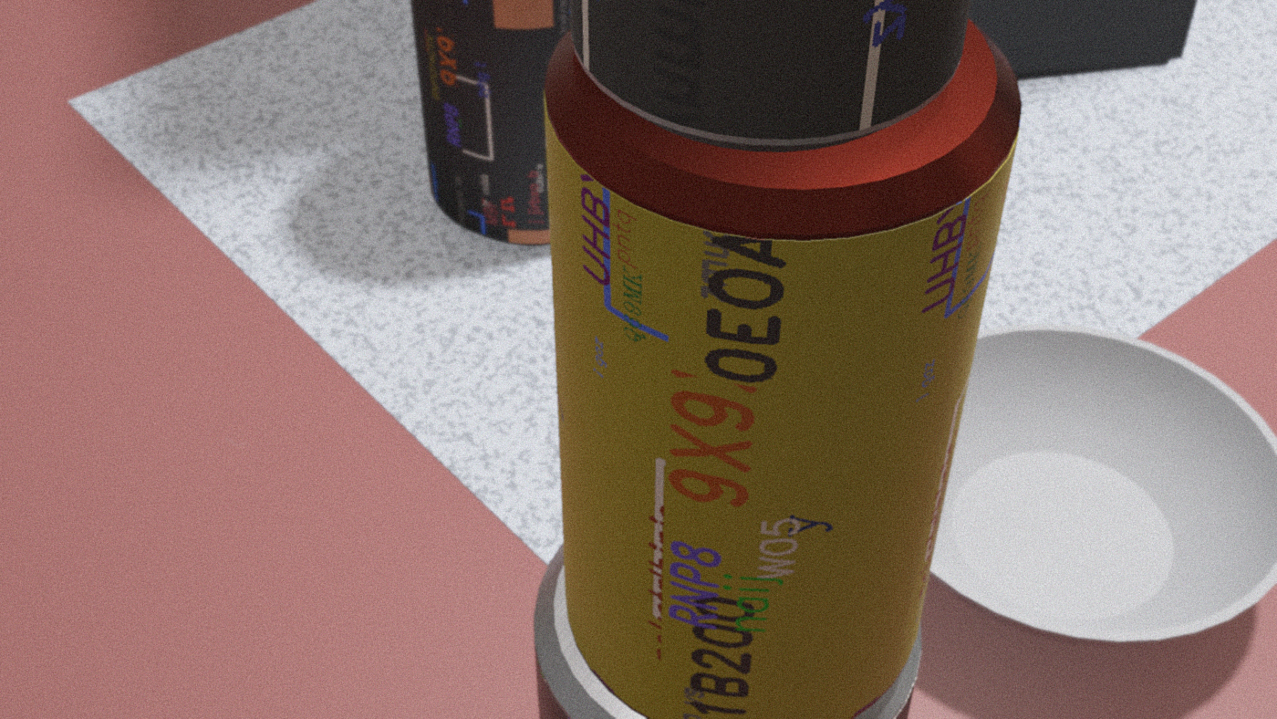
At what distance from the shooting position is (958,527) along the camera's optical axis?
0.506 m

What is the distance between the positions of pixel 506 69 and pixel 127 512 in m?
0.190

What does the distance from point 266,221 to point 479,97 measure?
0.112m

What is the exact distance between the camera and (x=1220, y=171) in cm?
64.5

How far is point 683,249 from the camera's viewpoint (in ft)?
0.684

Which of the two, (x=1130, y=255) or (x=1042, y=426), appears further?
(x=1130, y=255)

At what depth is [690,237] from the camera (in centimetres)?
20.7

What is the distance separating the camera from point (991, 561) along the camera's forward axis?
497 millimetres

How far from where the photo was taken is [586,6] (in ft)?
0.677

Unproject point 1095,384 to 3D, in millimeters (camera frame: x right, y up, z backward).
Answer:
(149, -8, -530)

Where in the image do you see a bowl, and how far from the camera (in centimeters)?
(1105, 491), 51.7 centimeters

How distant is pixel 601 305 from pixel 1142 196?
1.501 ft

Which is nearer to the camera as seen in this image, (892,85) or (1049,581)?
(892,85)

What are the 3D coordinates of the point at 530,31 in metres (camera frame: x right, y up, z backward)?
(-0.036, 0.108, -0.539)

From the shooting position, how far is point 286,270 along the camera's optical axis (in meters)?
0.599

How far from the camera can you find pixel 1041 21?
671 mm

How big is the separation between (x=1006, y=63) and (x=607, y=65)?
60 millimetres

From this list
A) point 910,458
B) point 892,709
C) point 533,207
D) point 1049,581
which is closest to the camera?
point 910,458
